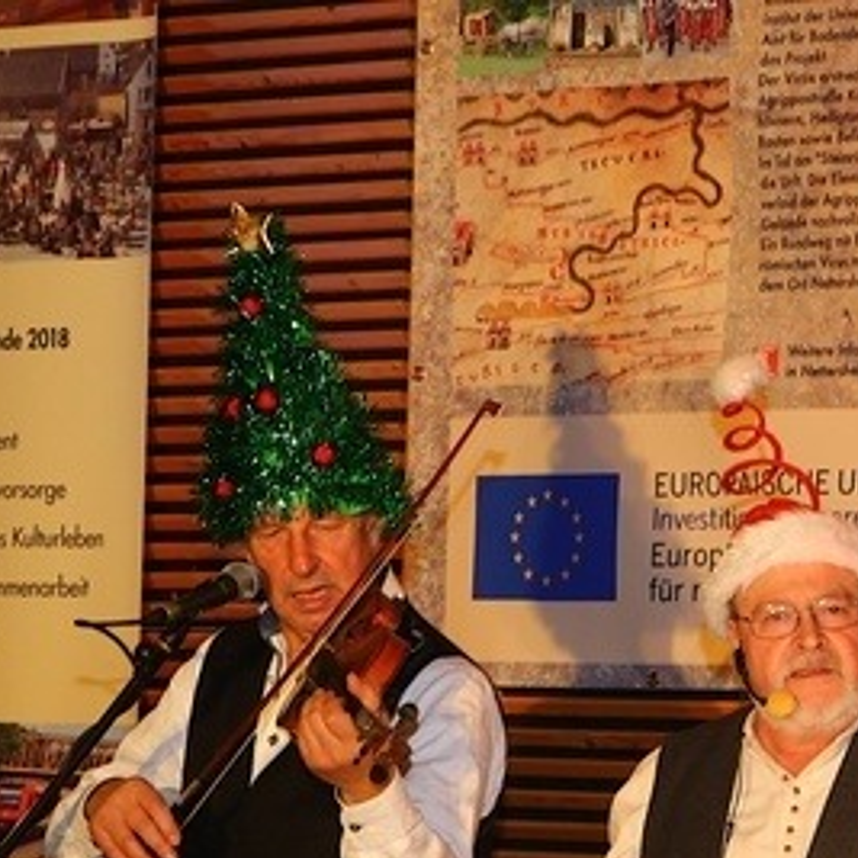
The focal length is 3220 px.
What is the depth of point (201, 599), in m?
5.08
